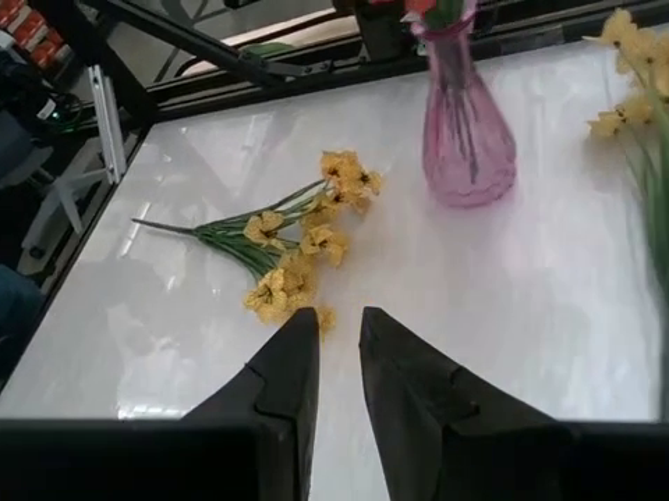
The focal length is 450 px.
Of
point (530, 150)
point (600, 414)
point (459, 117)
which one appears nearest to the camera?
point (600, 414)

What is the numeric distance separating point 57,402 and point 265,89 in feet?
1.334

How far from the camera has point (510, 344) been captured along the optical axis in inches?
11.62

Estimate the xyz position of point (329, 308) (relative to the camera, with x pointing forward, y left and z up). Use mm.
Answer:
(356, 5, -46)

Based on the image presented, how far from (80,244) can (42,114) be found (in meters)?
0.314

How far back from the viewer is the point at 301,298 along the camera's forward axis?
349mm

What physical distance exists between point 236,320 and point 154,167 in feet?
0.961

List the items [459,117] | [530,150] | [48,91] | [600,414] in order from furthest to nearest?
[48,91]
[530,150]
[459,117]
[600,414]

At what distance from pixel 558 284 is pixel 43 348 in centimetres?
48.9

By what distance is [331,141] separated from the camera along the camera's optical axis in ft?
1.541

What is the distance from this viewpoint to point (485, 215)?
35.4cm

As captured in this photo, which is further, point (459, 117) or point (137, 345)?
point (137, 345)

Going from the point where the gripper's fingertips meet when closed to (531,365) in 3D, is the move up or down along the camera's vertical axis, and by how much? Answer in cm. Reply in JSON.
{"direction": "down", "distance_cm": 5.1}

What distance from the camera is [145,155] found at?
59.9cm

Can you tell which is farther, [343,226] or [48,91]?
[48,91]

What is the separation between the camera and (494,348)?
29.7cm

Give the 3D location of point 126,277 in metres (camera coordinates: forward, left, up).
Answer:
(0.472, 0.226, -0.030)

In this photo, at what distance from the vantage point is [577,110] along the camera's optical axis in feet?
1.238

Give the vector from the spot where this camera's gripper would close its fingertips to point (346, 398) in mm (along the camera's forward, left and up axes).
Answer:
(203, -6, -83)

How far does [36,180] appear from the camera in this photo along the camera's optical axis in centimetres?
210.3

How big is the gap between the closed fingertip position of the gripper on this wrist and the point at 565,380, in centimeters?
21.8

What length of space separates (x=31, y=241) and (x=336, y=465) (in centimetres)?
237.7

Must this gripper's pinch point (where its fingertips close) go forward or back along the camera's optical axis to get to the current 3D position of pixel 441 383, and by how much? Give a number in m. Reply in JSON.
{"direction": "back", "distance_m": 0.039}

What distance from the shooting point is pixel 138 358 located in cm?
40.1

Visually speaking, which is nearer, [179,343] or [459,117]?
[459,117]

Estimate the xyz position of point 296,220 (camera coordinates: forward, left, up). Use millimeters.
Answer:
(405, 35, 27)

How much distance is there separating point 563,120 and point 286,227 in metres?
0.246
